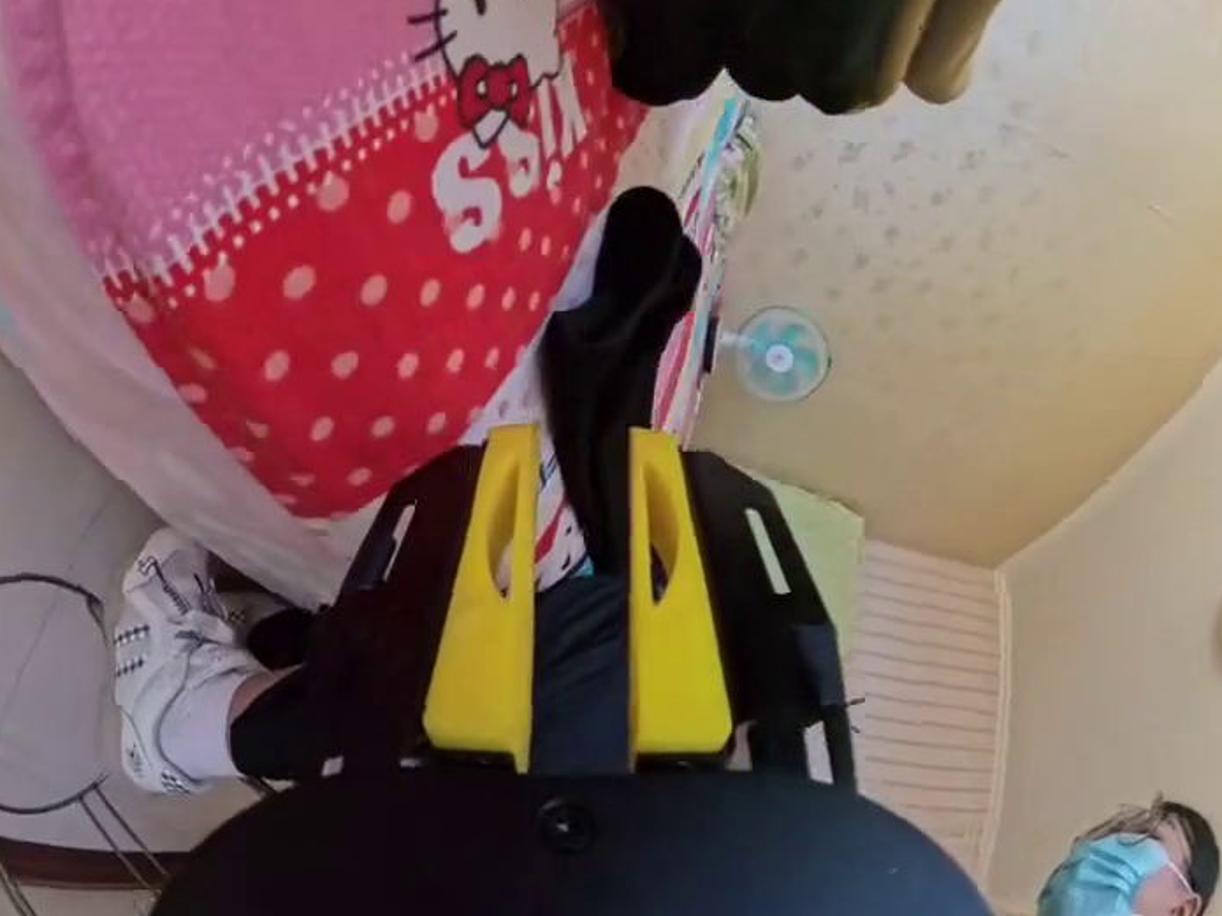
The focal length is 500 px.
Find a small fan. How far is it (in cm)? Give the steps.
Pixel: (779, 350)
Edge pixels: (754, 315), (806, 398)
Size in the image = √((806 - 754)² + (398 - 315)²) = 98 px
True size ≈ 35.2 cm
Distance from the camera = focal length · true size / size in the image = 500 · 35.2 / 98 = 179.6 cm
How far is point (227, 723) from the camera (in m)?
0.30
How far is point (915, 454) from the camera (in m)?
2.12
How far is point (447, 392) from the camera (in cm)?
15.9
